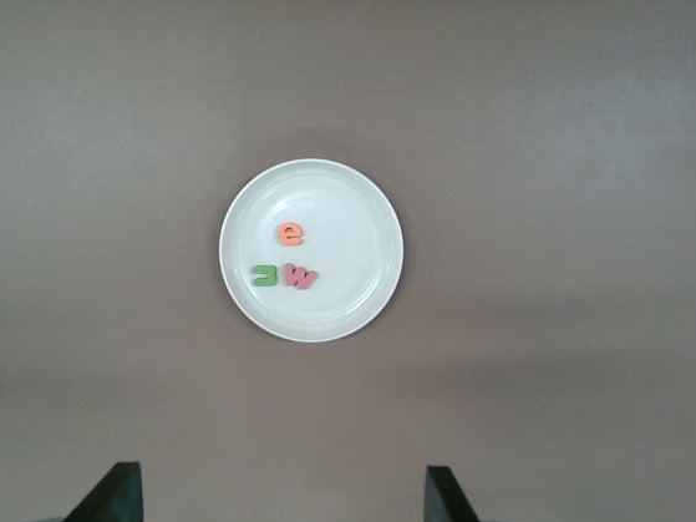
How much should the claw move across and up or down to aim at the beige plate at (354, 201)? Reply in plain English.
Answer: The lateral and vertical move bringing the gripper in line with the beige plate at (354, 201) is 5.2 cm right and 12.5 cm up.
How much more forward travel do the fingers need to be level with the beige plate at (354, 201)? Reply in plain English.
Answer: Depth-wise, along the approach, the beige plate at (354, 201) lies in front of the fingers by 37.6 cm.
